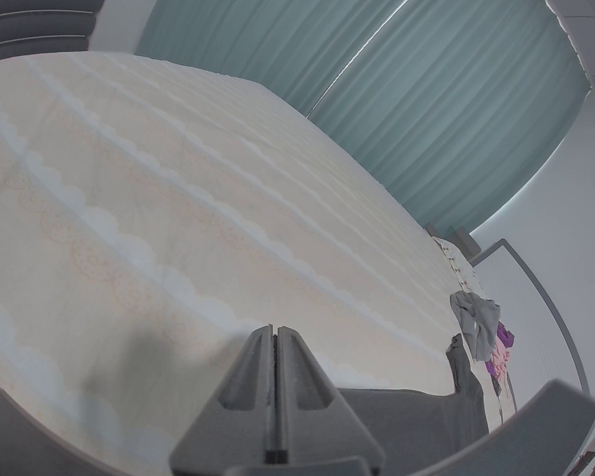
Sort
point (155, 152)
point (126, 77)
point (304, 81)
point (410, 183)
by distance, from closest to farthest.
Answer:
1. point (155, 152)
2. point (126, 77)
3. point (304, 81)
4. point (410, 183)

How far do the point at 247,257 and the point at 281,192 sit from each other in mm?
122

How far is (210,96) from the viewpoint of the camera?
32.0cm

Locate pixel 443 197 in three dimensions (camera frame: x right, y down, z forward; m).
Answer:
(1.205, -0.319, 1.463)

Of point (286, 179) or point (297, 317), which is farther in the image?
point (286, 179)

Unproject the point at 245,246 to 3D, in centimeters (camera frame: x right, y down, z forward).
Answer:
(-4.0, 0.6, 15.6)

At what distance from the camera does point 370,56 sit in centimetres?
94.2

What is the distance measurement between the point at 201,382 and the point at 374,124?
1.484 meters

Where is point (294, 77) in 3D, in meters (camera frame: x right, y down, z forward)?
(0.002, -1.029, 1.088)

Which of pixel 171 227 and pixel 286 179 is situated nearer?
pixel 171 227

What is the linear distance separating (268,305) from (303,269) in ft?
0.190

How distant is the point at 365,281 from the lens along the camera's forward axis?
0.252 metres

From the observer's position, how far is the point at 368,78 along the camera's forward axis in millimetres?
1021

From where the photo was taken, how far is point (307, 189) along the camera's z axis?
0.307m

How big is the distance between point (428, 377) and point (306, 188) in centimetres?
32.8

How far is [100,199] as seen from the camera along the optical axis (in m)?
0.092

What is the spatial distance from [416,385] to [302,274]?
201 mm

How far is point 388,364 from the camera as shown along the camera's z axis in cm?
18.5

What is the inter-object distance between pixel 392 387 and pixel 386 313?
0.093 m

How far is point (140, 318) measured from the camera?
0.079 m

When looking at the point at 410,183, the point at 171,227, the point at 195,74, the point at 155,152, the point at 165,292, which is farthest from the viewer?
the point at 410,183

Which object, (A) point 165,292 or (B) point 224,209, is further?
(B) point 224,209

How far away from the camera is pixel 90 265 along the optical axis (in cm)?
7.2
